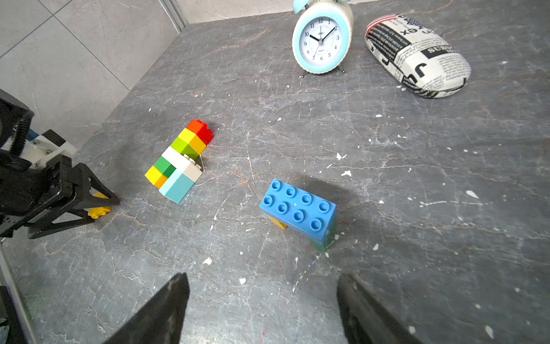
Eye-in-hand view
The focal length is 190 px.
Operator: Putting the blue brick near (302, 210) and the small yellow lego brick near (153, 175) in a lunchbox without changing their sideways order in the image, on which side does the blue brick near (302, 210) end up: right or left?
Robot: right
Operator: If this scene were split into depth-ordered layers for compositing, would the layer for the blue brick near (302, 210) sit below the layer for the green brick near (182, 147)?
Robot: no
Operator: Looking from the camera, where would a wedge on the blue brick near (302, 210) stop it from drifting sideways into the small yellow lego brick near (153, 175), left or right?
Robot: left
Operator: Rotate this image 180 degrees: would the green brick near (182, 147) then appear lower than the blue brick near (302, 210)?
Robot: yes
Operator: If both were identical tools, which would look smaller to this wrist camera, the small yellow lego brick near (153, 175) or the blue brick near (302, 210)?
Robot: the small yellow lego brick
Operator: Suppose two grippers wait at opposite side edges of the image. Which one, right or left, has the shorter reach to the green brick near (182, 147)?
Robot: left
